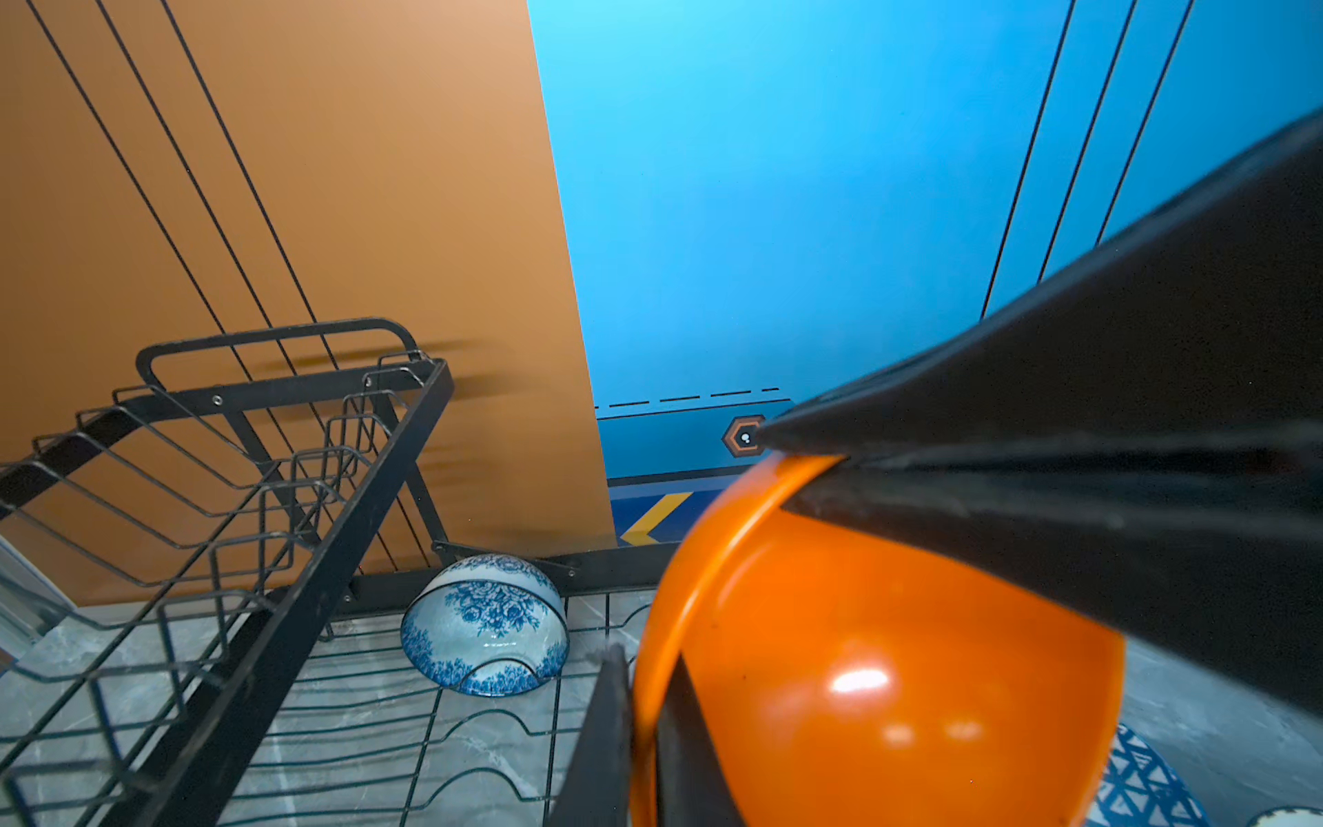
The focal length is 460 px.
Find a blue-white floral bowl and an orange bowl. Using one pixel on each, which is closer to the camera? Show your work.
Blue-white floral bowl: at (482, 624), depth ≈ 37.9 cm
Orange bowl: at (895, 679), depth ≈ 12.6 cm
Comparison: 12.6 < 37.9
Closer to the camera: orange bowl
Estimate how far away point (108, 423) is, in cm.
26.9
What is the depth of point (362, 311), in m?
0.355
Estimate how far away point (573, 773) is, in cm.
6.2
